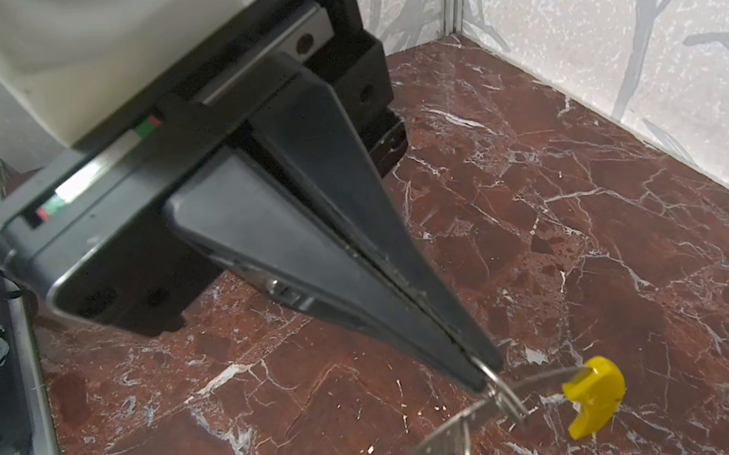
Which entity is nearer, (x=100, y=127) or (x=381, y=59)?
(x=100, y=127)

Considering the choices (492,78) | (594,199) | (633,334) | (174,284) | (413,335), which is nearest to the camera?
(413,335)

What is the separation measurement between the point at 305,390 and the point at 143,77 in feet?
1.073

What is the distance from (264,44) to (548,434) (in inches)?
13.61

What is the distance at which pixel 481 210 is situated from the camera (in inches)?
20.79

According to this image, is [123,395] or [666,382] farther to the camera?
[123,395]

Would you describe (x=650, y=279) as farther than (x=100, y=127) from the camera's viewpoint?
Yes

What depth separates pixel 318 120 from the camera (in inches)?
4.43

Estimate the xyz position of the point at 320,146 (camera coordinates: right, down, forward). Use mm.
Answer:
(-9, -18, 111)

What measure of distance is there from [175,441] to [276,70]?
1.165ft

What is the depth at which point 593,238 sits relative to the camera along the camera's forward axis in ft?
1.569

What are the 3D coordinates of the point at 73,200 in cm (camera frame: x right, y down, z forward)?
(-6.0, -0.6, 11.3)

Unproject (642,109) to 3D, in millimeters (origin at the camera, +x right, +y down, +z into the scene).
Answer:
(417, -167, 615)

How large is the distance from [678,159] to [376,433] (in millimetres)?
530

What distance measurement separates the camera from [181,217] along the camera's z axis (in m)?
0.108

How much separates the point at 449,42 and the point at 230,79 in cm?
79.1

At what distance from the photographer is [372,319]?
0.106 meters

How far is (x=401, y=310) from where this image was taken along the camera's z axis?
10.4 cm

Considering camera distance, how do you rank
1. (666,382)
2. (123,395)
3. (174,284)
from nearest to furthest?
1. (174,284)
2. (666,382)
3. (123,395)

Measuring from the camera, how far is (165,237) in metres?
0.118

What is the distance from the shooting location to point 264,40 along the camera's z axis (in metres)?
0.129

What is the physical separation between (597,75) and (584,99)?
4.0 cm

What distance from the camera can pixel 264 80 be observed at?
0.116m
